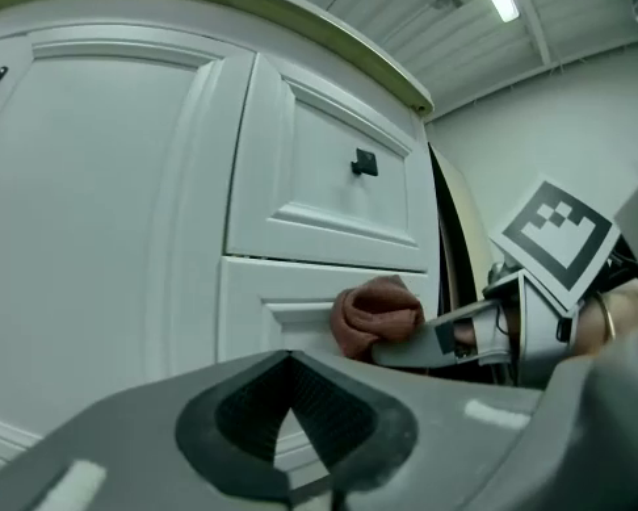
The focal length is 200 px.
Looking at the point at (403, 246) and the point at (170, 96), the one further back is the point at (403, 246).
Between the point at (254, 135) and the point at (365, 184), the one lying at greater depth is the point at (365, 184).
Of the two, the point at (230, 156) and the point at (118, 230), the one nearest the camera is the point at (118, 230).
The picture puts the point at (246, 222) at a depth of 144 millimeters.
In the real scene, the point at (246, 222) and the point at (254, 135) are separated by 80 millimeters, point to point.
